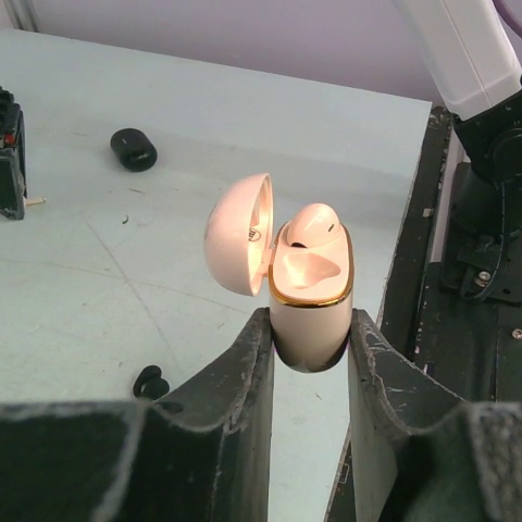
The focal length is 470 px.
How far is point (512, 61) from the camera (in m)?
0.318
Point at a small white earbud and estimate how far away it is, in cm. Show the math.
Position in the image: (312, 233)
Edge pixels: (289, 225), (339, 225)
Apparent span = 339 − 289 = 50 px
True span ≈ 1.4 cm
Depth = focal length × true span ÷ apparent span = 470 × 1.4 ÷ 50 = 13.2 cm
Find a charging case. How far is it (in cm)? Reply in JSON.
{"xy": [251, 255], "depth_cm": 11.4}
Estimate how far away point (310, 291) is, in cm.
11.6
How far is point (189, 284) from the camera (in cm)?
39.0
